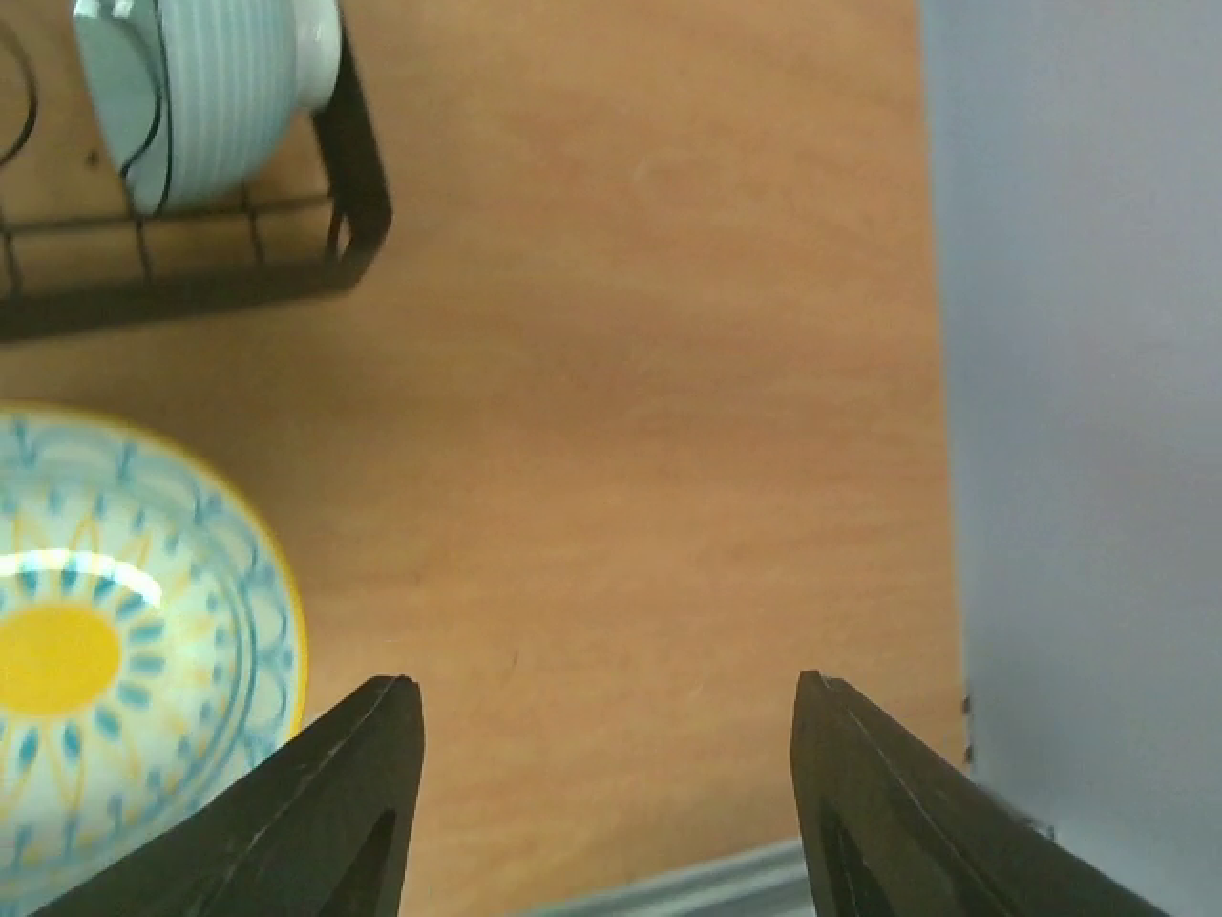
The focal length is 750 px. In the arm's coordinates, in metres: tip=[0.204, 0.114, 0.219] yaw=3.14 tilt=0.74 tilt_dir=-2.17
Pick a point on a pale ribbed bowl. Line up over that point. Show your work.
Pale ribbed bowl: at (210, 96)
Where the gripper would land: (350, 612)
Error right in the image ≈ -0.056 m
Error up in the image ≈ 0.142 m
Image right, in the arm's axes = (cos(yaw), sin(yaw)) = (cos(3.14), sin(3.14)) = (-1.000, 0.002)
Image up, in the arm's axes = (-sin(yaw), cos(yaw)) = (-0.002, -1.000)
Move = error right × image right + error up × image up = -0.056 × (-1.000, 0.002) + 0.142 × (-0.002, -1.000) = (0.056, -0.142) m
Goal = tip + move = (0.204, 0.114) + (0.056, -0.142) = (0.260, -0.028) m
Distance to move = √(0.056² + (-0.142)²) = 0.153 m
Lined up to begin with (within 0.02 m)? 0.153 ≥ 0.02, so no
